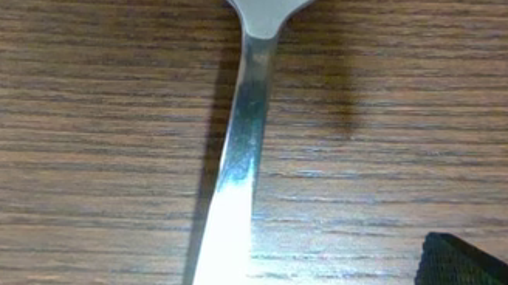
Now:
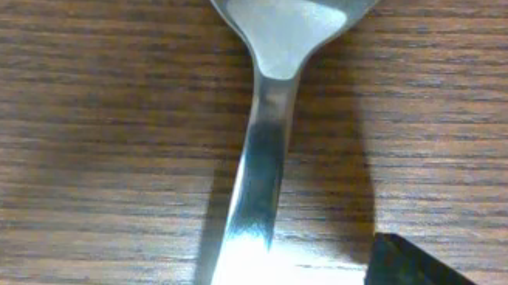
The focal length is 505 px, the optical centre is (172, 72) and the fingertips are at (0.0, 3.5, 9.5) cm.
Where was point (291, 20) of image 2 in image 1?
out of view
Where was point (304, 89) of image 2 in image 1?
[283, 48]
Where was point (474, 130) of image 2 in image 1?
[425, 83]
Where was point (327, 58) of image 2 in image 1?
[303, 22]
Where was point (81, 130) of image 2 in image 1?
[99, 84]
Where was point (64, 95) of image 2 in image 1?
[86, 55]
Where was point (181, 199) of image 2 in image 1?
[184, 142]
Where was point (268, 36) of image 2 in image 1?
[253, 1]
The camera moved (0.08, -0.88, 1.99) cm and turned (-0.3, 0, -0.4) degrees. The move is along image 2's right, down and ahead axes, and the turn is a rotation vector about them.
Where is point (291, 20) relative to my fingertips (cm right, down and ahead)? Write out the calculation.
In image 1: out of view, so can't triangulate
Depth ≈ 8.3 cm
Right of the camera = (x - centre x) × depth / focal length = (291 - 172) × 8.3 / 505 = 2.0 cm
Down from the camera = (y - centre y) × depth / focal length = (20 - 72) × 8.3 / 505 = -0.9 cm
From the fingertips = (right, down, depth) - fingertips = (2.0, -0.9, 8.3) - (0.0, 3.5, 9.5) = (2.0, -4.4, -1.2) cm
Would the fingertips close on that exact spot? no
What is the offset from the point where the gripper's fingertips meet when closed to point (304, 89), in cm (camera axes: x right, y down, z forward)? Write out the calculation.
In image 1: (283, 48)
Lens distortion: small
With the camera's turn undone = (283, 48) rotated by (0.3, 0, 0.4) degrees = (283, 46)
Parallax in y = 46 - 89 = -43 px
Pixels from centre = 46 - 72 = -26 px
Depth = (focal length × move down - pixels from centre × move ahead) / parallax = (505 × (-0.88) - (-26) × 1.99) / (-43) = (-444.4 - (-51.74)) / (-43) = -392.66 / (-43) = 9.1 cm
Right of the camera = (x - centre x) × depth / focal length = (304 - 172) × 9.1 / 505 = 2.4 cm
Down from the camera = (y - centre y) × depth / focal length = (89 - 72) × 9.1 / 505 = 0.3 cm
From the fingertips = (right, down, depth) - fingertips = (2.4, 0.3, 9.1) - (0.0, 3.5, 9.5) = (2.4, -3.2, -0.4) cm
Would the fingertips close on that exact spot? no
